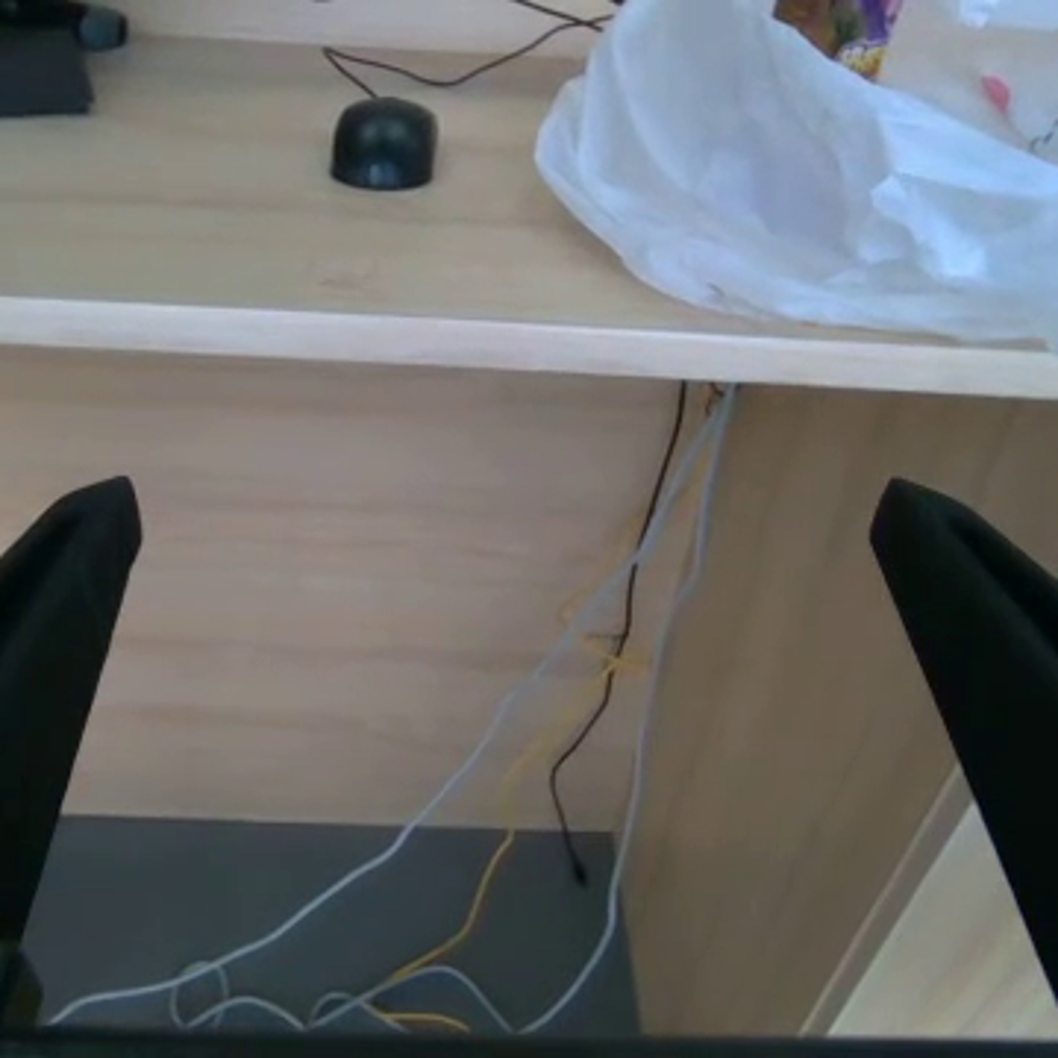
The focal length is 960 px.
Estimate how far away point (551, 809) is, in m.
1.281
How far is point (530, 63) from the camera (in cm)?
72.9
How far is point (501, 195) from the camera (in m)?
0.478
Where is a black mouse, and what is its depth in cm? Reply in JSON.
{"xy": [389, 127], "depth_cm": 47.5}
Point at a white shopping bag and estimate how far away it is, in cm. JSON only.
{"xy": [968, 201], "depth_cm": 28.8}
